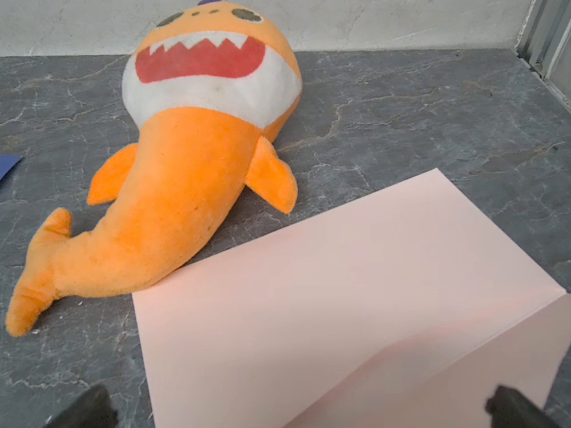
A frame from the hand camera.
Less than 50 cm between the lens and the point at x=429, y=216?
Yep.
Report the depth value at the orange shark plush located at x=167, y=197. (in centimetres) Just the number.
19.2
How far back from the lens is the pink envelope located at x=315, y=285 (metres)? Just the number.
0.217
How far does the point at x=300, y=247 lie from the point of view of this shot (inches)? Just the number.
9.2
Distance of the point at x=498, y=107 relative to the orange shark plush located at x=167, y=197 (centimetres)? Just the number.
29.8
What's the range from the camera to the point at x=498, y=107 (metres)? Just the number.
0.331
